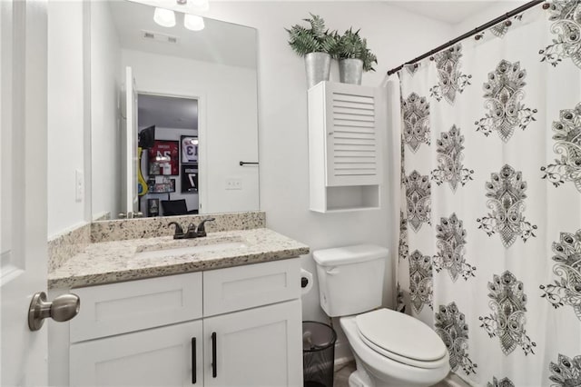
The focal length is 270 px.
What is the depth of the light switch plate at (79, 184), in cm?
109.7
